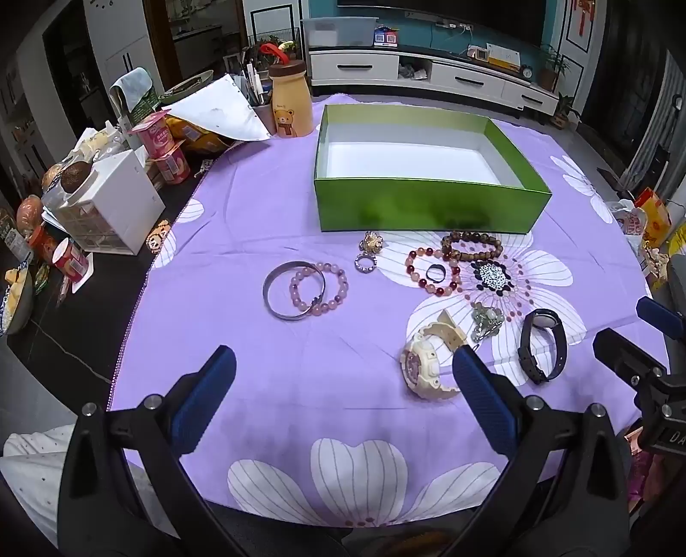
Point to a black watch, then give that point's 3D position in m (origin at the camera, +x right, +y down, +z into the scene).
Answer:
(542,345), at (0.206, 0.076, 0.207)

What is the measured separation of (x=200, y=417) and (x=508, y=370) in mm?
245

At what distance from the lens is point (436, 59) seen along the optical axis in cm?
128.6

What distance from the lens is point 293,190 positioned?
1.101 ft

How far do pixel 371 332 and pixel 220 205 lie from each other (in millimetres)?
261

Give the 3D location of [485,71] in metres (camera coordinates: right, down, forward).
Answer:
(1.030, -1.444, 1.273)

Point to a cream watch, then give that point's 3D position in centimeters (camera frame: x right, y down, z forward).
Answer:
[424, 355], at (5.8, 6.1, 17.7)

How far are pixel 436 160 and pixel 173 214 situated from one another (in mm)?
413

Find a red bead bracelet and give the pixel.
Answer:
[431, 267]

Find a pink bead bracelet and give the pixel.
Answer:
(319,284)

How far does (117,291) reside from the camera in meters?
0.254

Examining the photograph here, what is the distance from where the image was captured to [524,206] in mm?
248

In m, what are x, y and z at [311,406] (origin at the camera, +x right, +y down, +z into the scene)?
(-0.026, 0.110, 0.193)

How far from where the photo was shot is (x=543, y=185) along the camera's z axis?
9.42 inches

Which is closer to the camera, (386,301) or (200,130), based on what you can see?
(386,301)

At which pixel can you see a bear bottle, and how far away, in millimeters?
(291, 100), 365 millimeters

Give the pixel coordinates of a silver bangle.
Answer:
(279, 295)

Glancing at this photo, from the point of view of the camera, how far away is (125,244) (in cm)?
26.6

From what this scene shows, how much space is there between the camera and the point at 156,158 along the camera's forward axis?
31.6cm

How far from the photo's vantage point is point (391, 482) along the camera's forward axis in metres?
0.155

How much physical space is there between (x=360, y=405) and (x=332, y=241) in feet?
0.559

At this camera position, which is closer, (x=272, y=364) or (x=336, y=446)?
(x=336, y=446)

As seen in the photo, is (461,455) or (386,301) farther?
(386,301)
